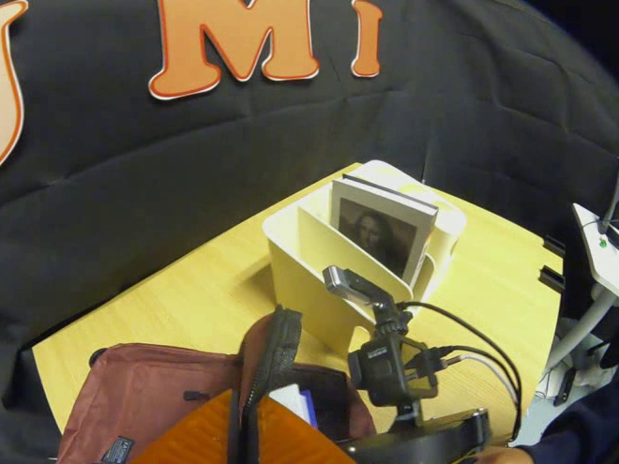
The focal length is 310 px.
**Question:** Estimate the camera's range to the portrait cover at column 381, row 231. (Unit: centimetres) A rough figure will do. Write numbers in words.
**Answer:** Forty-four centimetres

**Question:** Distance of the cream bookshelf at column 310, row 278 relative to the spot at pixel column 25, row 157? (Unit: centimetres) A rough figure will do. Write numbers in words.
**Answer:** Forty-three centimetres

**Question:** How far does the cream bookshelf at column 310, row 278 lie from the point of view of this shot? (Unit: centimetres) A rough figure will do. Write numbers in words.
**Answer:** Forty-one centimetres

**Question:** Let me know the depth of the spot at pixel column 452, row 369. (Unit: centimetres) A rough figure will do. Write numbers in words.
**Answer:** Forty-two centimetres

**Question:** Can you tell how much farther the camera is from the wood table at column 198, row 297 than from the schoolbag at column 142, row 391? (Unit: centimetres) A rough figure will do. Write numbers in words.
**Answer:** Twenty-six centimetres

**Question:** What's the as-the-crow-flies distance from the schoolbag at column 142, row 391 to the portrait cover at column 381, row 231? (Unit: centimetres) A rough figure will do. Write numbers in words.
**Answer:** Forty-one centimetres

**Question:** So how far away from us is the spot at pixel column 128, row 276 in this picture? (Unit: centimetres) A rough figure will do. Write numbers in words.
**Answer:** Fifty-one centimetres

